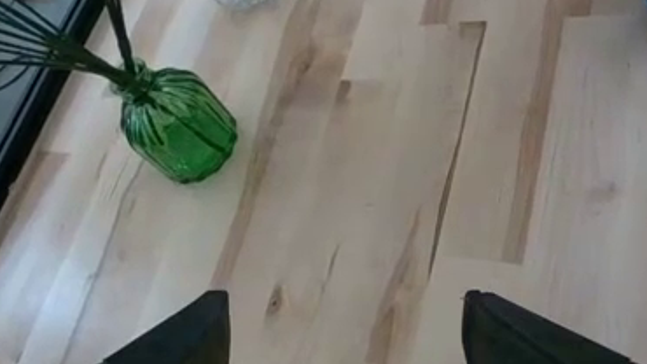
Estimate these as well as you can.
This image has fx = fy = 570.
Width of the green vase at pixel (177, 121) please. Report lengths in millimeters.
about 79mm
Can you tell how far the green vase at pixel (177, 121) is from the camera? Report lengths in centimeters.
about 36.2cm
